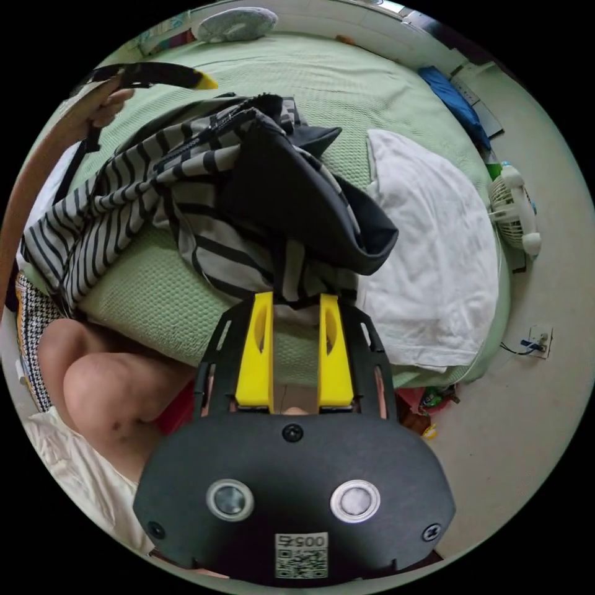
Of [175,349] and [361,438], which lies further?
[175,349]

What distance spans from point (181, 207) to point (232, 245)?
7.4 cm

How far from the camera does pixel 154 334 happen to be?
0.184 m

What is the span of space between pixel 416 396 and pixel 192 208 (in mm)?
827

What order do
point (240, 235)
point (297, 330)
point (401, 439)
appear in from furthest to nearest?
1. point (297, 330)
2. point (240, 235)
3. point (401, 439)

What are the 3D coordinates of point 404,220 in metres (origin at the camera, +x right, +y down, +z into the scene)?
(0.132, -0.103, 0.184)

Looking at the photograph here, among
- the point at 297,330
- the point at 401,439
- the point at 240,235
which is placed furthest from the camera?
the point at 297,330

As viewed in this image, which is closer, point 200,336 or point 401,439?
point 401,439

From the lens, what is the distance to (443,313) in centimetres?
19.8

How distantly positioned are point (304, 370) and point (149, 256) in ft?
0.860

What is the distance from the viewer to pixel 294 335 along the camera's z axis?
213 mm

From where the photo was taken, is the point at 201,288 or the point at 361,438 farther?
the point at 201,288

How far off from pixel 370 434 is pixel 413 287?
0.665 feet

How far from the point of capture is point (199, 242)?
165 millimetres

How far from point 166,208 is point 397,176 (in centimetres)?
28.6

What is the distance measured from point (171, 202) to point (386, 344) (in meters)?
0.306

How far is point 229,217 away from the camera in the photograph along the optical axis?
156 mm

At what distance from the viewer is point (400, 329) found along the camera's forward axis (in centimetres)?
20.2

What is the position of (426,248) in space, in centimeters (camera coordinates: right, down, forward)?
(16.3, -6.9, 18.3)

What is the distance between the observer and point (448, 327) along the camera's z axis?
0.693ft

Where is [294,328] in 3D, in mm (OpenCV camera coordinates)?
(-8, 32, 210)

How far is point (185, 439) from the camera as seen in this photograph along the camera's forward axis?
39 mm

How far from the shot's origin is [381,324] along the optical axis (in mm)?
203
